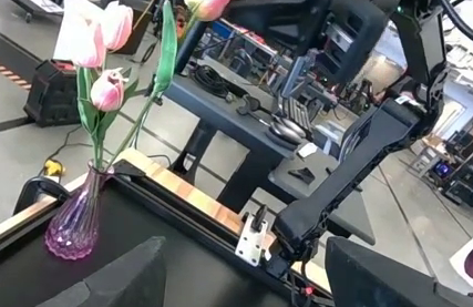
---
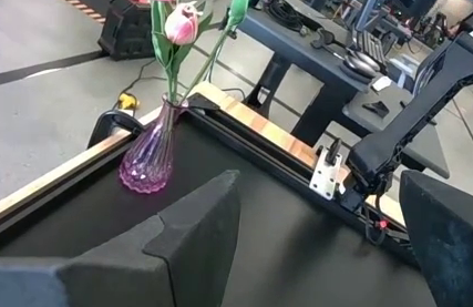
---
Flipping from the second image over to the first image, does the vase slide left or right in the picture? Left.
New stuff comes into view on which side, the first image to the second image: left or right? Left.
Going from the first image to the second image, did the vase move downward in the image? No.
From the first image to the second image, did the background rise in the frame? Yes.
